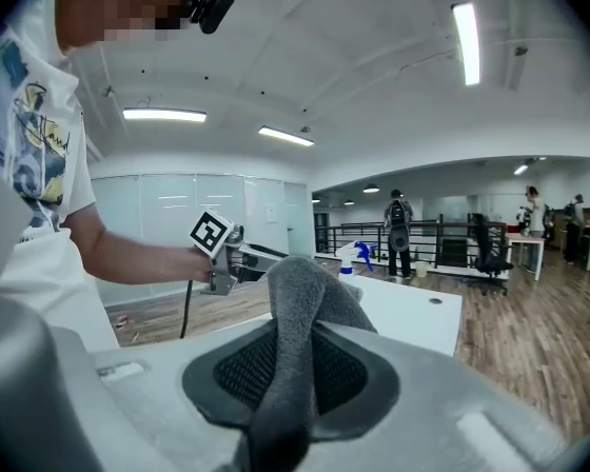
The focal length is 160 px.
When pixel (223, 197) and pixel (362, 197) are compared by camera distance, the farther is pixel (362, 197).
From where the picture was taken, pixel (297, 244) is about 439 centimeters away.
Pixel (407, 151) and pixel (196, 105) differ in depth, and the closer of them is pixel (196, 105).
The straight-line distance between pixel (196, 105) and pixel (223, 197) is 192 centimeters.
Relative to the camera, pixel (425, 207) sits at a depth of 516 centimeters.
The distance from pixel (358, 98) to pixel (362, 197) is 361 centimeters.
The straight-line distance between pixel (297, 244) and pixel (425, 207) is 523 centimeters.
